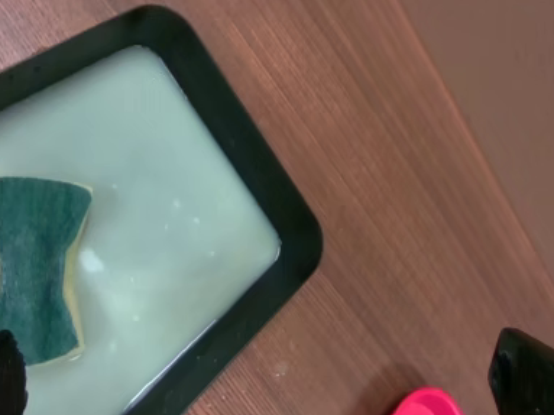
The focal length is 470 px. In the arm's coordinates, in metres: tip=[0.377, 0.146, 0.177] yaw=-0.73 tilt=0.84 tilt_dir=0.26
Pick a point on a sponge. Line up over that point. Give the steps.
Sponge: pixel (31, 208)
Where the gripper would land: (75, 313)
Gap right in the image ≈ -0.031 m
Gap up in the image ≈ 0.049 m
Image right, in the arm's axes = (cos(yaw), sin(yaw)) = (cos(-0.73), sin(-0.73)) = (0.745, -0.667)
Image up, in the arm's axes = (-sin(yaw), cos(yaw)) = (0.667, 0.745)
Move = gap right × image right + gap up × image up = -0.031 × (0.745, -0.667) + 0.049 × (0.667, 0.745) = (0.010, 0.057) m
Goal = tip + move = (0.377, 0.146) + (0.010, 0.057) = (0.387, 0.203) m
Length of the move = √(0.010² + 0.057²) = 0.058 m
Lined up already (within 0.02 m)? 0.058 ≥ 0.02, so no
